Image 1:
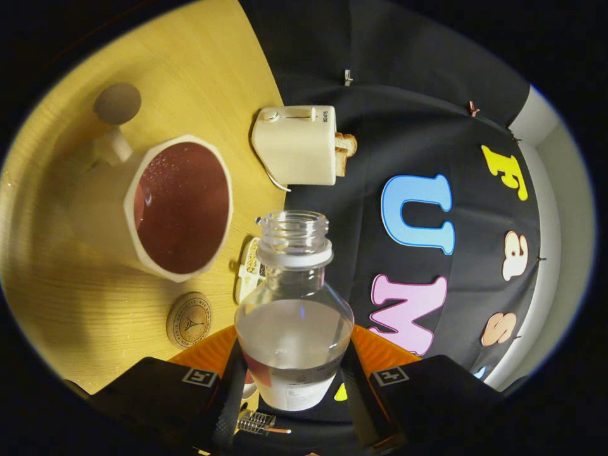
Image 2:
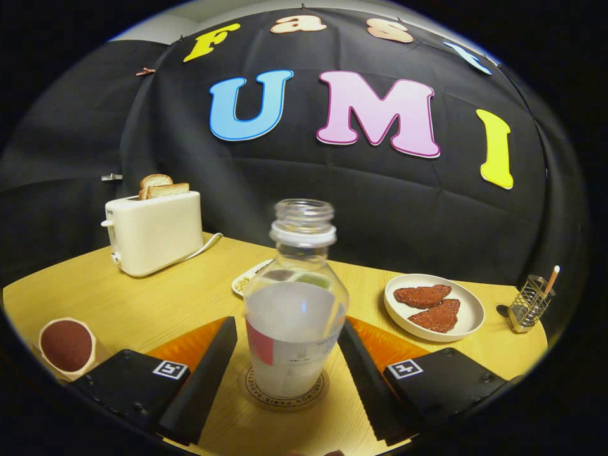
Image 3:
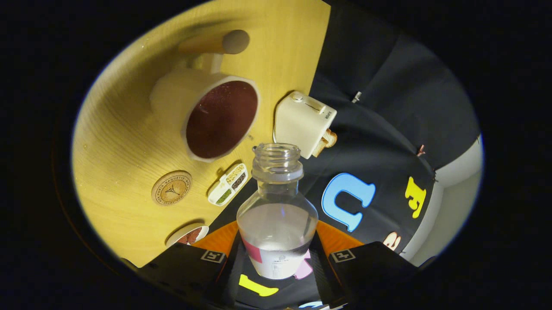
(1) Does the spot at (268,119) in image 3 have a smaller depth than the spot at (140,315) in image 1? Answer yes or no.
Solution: No.
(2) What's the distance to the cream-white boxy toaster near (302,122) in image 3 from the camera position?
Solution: About 367 mm.
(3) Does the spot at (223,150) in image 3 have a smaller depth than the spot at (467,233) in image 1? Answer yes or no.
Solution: Yes.
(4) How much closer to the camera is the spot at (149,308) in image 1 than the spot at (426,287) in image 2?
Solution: 186 mm.
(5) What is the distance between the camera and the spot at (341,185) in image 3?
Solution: About 689 mm.
